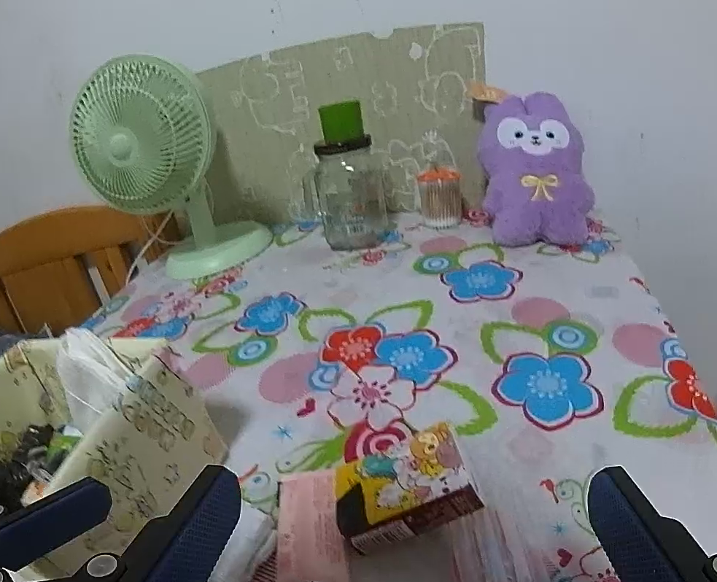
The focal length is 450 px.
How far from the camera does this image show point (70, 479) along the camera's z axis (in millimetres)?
165

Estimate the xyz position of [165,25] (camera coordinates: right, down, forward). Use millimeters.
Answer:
(-336, -455, 617)

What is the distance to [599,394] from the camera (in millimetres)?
277

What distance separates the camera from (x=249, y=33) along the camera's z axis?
60.6cm

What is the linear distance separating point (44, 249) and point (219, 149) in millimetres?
543

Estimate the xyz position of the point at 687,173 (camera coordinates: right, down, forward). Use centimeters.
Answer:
(49.0, -19.9, 53.5)

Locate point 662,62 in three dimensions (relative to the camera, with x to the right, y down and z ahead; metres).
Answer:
(0.415, -0.348, 0.473)

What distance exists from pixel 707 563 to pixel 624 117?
0.649 m

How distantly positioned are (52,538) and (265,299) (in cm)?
39.9

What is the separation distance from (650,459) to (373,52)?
0.603 meters

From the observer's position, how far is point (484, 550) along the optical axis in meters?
0.196

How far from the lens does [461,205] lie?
60.5 centimetres

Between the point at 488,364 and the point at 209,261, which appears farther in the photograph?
the point at 209,261

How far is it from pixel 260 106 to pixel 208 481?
669mm

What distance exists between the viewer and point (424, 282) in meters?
0.469

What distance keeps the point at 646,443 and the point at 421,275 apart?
0.302m

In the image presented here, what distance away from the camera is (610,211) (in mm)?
603

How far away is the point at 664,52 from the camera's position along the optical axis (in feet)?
1.529

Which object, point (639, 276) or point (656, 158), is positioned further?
point (656, 158)

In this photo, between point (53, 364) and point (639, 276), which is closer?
point (53, 364)

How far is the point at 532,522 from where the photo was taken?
20.4 cm

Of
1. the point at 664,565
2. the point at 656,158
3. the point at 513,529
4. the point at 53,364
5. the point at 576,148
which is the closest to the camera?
the point at 664,565

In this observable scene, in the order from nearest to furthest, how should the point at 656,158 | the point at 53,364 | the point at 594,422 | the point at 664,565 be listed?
the point at 664,565 → the point at 594,422 → the point at 53,364 → the point at 656,158
